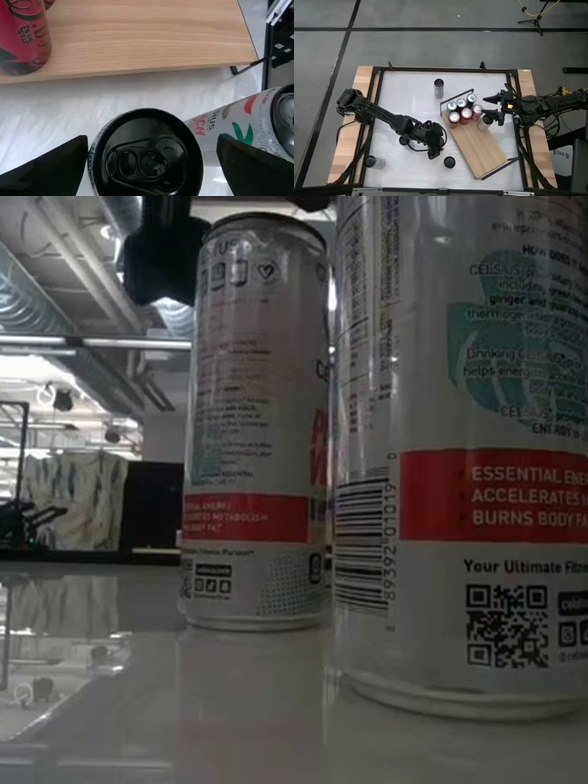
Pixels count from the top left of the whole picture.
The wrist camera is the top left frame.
The left/right gap between the gripper fingers and the black-topped can at [144, 162] measures 0.2 in to the left.
For a straight-on approach to the white can at [269, 126], shift the end effector 2.9 in to the right and 0.1 in up.
The fingertips would draw level with the white can at [269, 126] after a forward move of 0.5 in.
